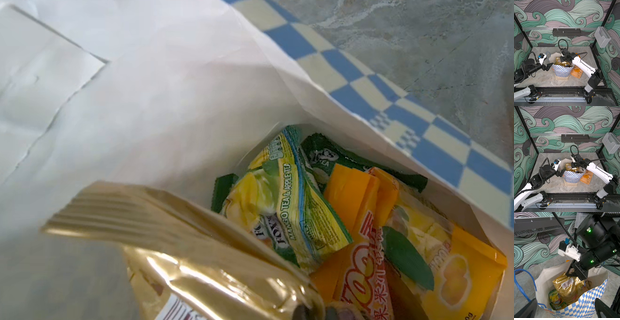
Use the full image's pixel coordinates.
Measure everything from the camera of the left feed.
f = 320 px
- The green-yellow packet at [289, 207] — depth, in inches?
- 8.8 inches
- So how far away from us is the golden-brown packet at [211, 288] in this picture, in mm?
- 103 millimeters
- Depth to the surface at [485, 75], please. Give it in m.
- 0.280 meters
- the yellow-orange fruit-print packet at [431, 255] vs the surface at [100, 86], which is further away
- the yellow-orange fruit-print packet at [431, 255]
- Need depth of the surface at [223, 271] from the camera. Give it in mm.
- 97 millimeters
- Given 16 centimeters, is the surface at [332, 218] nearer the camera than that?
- no
